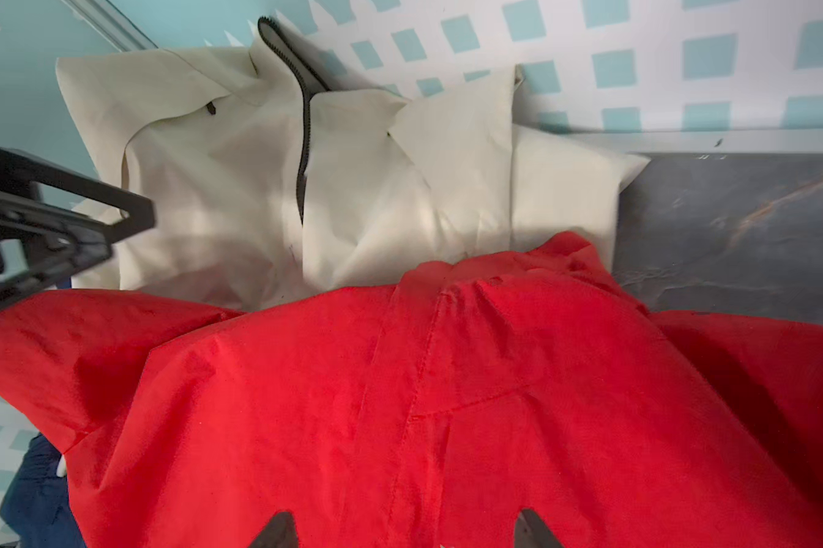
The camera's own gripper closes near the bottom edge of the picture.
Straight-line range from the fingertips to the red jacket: 147 millimetres.
